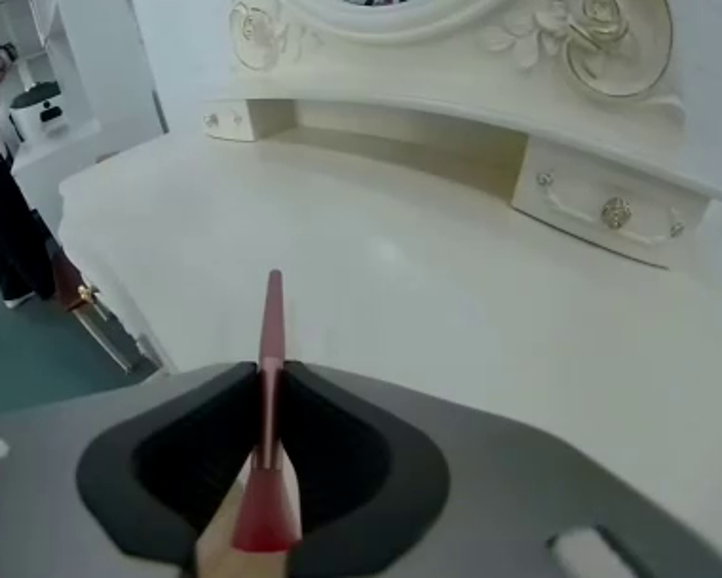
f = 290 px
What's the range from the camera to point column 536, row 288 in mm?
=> 218
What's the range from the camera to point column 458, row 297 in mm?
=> 211
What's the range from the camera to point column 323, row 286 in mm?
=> 213
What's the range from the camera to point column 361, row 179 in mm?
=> 321
